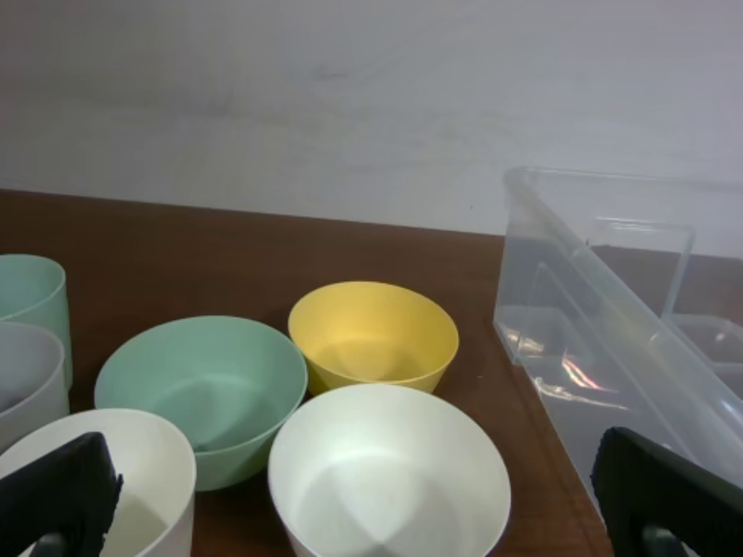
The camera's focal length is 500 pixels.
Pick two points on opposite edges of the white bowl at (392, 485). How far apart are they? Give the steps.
Physical size ≈ 11.6 cm
Opposite edges: (270, 470), (505, 470)
Apparent size = 505 - 270 = 235 px
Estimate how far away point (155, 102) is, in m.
0.561
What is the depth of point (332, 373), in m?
0.309
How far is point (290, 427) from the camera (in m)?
0.261
